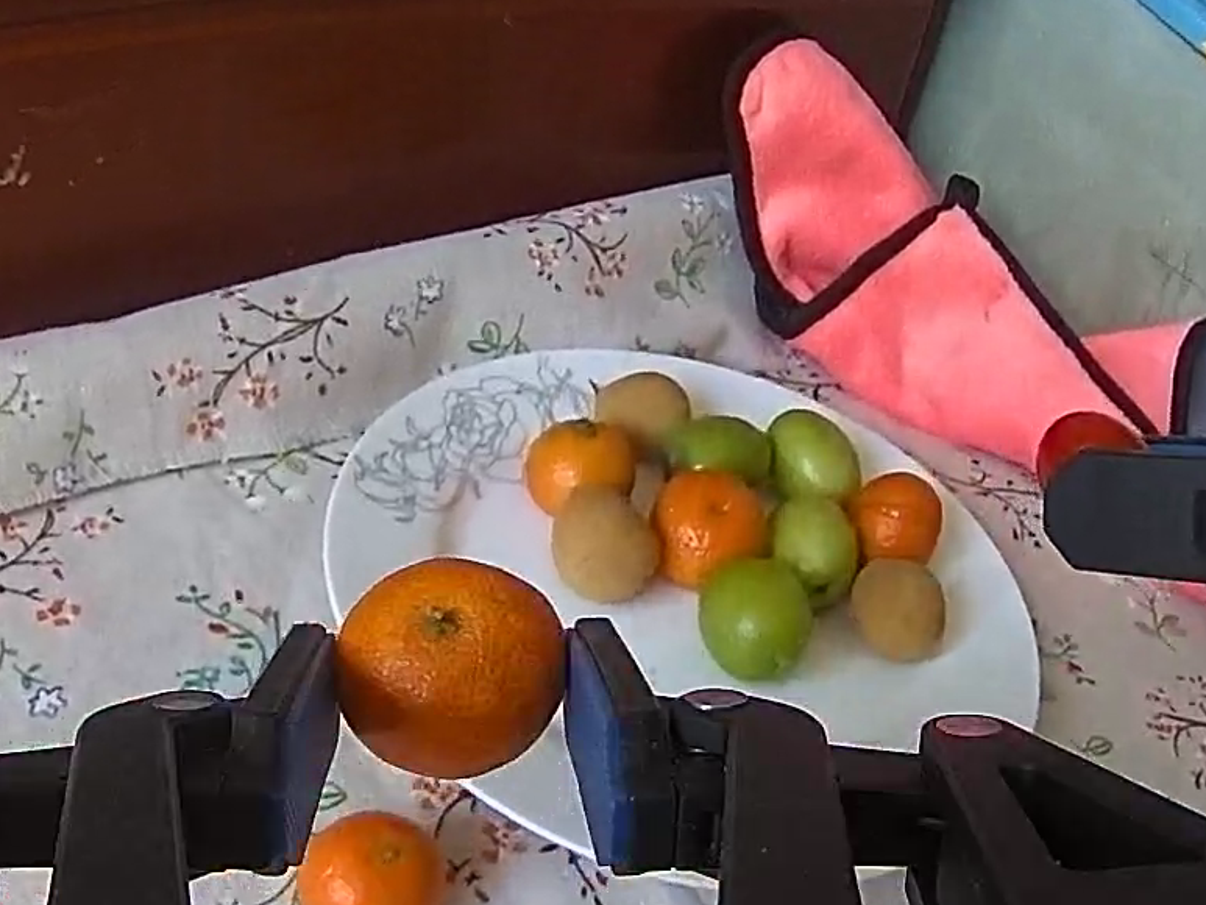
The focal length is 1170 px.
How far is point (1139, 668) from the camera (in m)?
0.320
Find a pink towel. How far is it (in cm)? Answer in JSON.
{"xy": [913, 292], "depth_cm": 41.6}
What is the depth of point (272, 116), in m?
0.335
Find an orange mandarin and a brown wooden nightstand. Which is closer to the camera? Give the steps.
Orange mandarin: at (448, 667), depth ≈ 13.7 cm
Brown wooden nightstand: at (336, 74), depth ≈ 33.6 cm
Compare the depths: 13.7 < 33.6
Closer: orange mandarin
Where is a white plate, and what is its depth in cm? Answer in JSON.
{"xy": [398, 526], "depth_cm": 31.1}
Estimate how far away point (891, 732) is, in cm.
28.1
